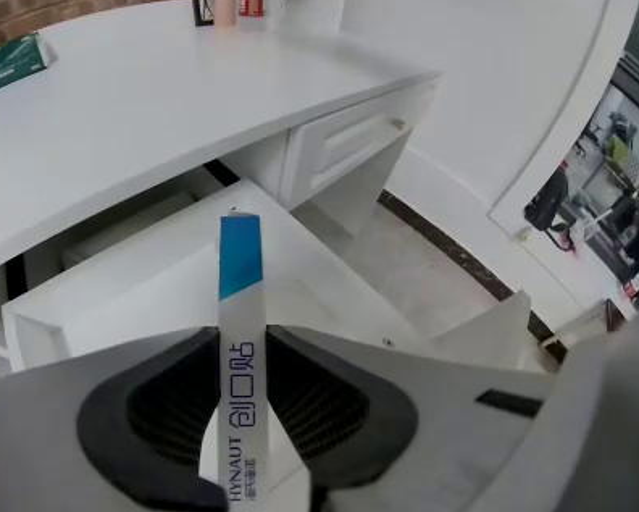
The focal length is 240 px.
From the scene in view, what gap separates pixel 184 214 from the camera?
0.849ft

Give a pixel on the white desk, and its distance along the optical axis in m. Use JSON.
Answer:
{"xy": [146, 104], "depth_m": 0.167}

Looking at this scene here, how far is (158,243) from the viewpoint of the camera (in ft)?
0.802

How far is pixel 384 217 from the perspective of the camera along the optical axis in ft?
4.255

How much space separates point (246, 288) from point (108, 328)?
259 mm

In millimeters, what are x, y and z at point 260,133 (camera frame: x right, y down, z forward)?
(-47, -105, 187)

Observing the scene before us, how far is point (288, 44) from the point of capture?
37.1 centimetres

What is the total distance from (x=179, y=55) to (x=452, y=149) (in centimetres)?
105.6

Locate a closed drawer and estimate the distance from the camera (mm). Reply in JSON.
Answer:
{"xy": [354, 136], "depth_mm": 350}

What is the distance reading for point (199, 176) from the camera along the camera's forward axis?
16.34 inches

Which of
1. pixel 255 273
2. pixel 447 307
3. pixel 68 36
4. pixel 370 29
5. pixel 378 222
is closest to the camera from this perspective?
pixel 255 273

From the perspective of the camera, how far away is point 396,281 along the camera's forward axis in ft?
3.660

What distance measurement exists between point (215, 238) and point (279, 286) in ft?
0.365

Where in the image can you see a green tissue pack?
[7,65]

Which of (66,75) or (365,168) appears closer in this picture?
(66,75)

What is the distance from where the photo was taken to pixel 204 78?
0.218 metres

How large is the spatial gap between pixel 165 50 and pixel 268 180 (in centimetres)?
31.7

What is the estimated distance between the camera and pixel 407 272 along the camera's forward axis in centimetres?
115.3

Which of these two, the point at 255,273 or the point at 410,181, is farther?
the point at 410,181

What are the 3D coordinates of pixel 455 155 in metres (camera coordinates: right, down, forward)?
(0.592, -0.383, 0.969)
